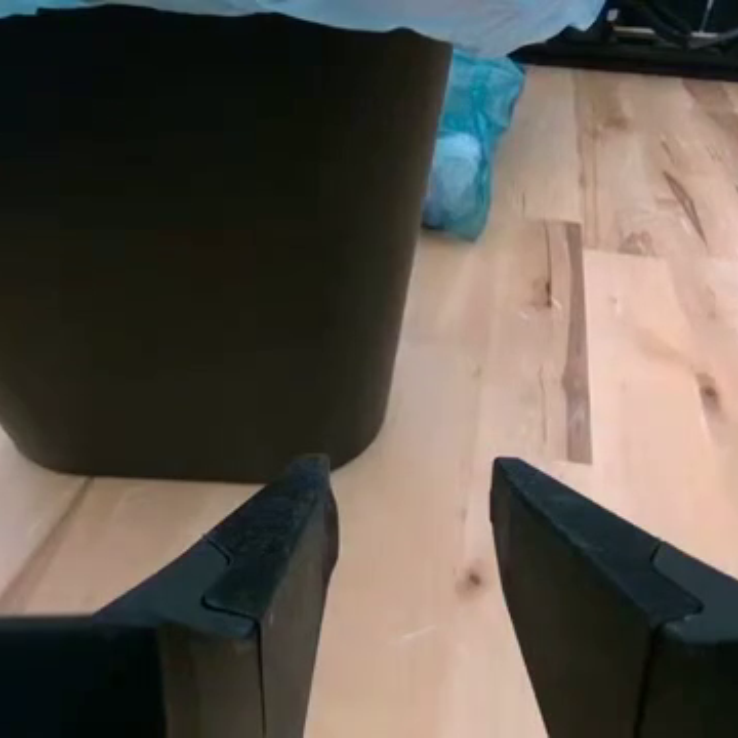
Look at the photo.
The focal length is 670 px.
Along the hand's own axes, what displacement gets it to the pale sky-blue crinkly plastic bag near <484, 89>?
Answer: right: 6.4 centimeters, up: 8.1 centimeters, forward: 33.9 centimeters
